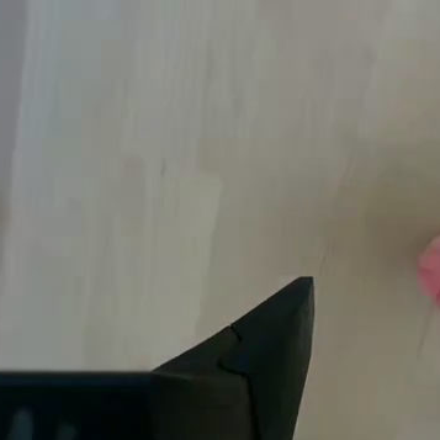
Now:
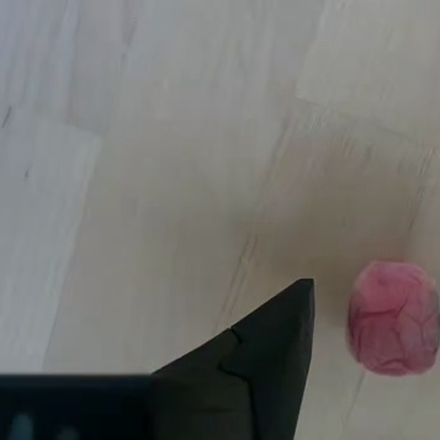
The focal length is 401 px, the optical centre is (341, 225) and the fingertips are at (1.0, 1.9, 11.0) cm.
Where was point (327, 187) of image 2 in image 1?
[387, 195]
